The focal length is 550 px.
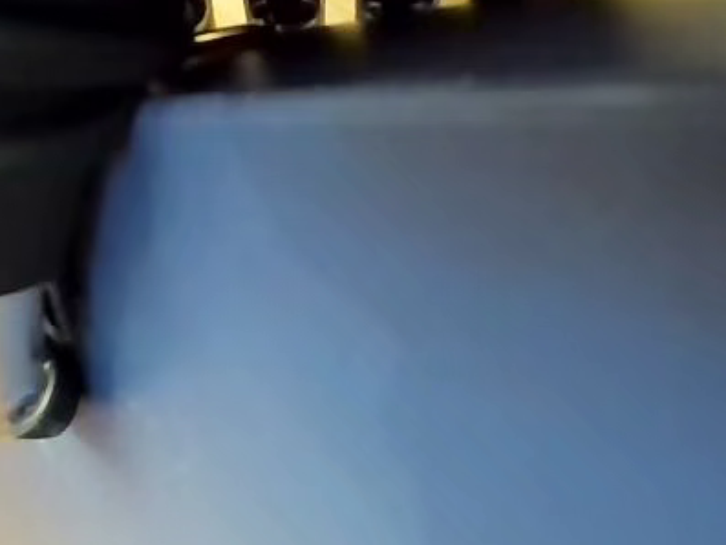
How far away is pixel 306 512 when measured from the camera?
0.080m

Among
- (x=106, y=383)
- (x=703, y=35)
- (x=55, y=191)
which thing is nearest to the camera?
(x=703, y=35)

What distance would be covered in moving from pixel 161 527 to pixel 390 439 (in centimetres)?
6.3

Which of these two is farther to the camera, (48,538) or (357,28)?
(48,538)

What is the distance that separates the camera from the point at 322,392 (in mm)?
70

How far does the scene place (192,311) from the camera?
0.077m

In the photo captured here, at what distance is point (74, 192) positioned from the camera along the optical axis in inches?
2.86

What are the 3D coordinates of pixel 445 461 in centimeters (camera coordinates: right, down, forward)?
(0.9, 2.1, 6.4)

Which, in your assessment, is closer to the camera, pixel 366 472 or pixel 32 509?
pixel 366 472

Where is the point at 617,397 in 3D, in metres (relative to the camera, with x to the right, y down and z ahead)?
(0.022, 0.011, 0.052)

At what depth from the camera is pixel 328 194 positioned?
0.194 feet

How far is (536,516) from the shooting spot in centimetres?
6.1

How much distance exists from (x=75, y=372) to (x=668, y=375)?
94 millimetres

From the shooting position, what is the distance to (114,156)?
2.87 inches

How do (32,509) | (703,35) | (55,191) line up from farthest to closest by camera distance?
1. (32,509)
2. (55,191)
3. (703,35)

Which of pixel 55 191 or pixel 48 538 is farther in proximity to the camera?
pixel 48 538

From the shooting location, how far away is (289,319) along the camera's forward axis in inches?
2.70

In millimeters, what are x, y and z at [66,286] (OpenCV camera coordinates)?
(-52, 2, 91)

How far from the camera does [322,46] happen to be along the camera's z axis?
0.067 meters

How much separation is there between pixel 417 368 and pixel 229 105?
0.118 feet

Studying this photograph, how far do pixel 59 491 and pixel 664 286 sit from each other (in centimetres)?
15.2

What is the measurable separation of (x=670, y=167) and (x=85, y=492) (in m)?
0.125

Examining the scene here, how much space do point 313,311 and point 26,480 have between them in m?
0.150
